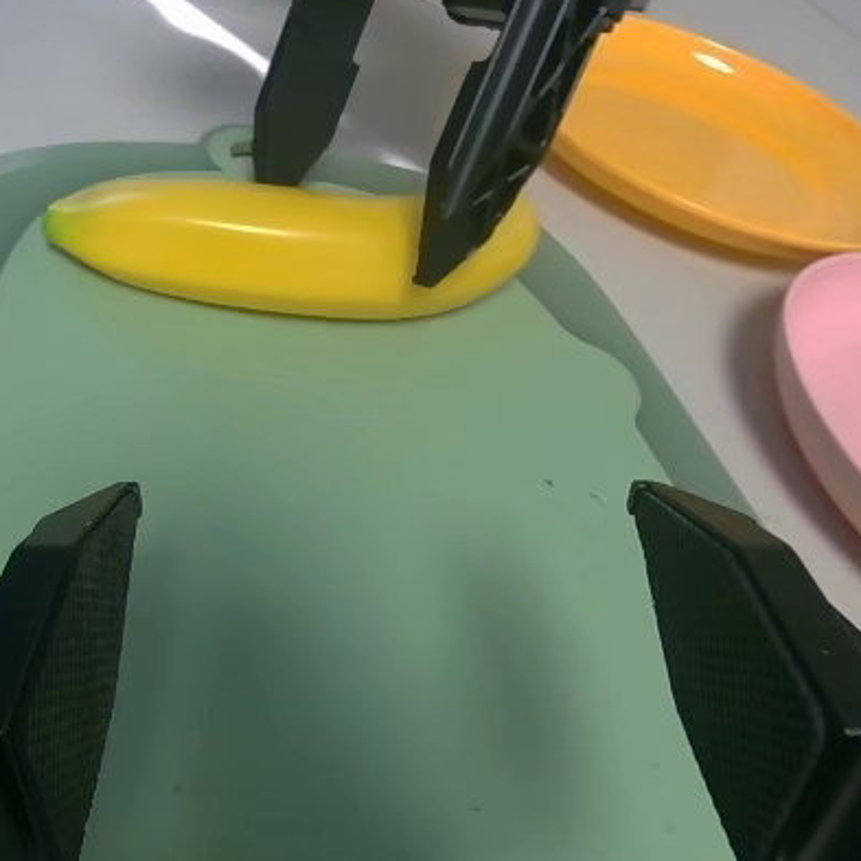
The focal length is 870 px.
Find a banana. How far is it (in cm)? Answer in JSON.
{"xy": [211, 242], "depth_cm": 24.1}
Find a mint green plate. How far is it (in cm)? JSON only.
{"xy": [393, 660], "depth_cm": 18.9}
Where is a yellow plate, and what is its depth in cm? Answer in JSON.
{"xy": [728, 150], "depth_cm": 40.9}
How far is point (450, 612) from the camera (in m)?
0.200
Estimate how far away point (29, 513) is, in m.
0.191
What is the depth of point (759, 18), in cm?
51.9
